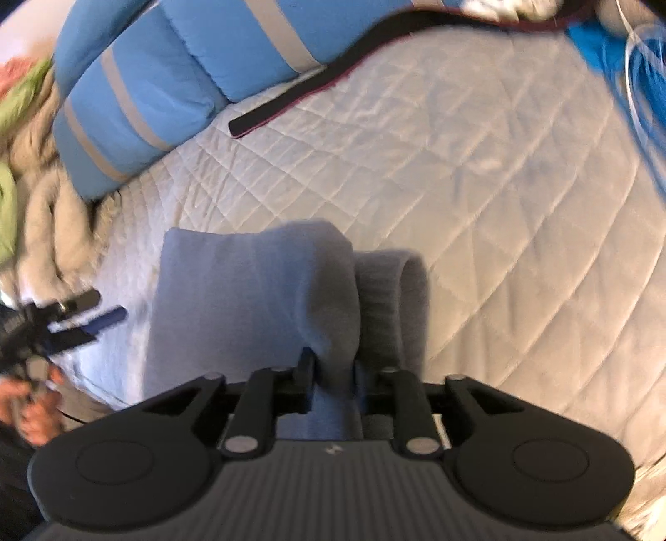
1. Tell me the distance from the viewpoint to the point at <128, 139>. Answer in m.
0.558 meters
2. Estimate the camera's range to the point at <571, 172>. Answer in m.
0.175 meters
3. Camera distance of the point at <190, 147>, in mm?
541 millimeters
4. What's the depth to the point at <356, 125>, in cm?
31.7 centimeters
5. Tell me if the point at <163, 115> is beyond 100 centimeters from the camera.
no
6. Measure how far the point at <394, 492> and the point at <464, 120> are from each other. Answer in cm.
29.4 centimeters
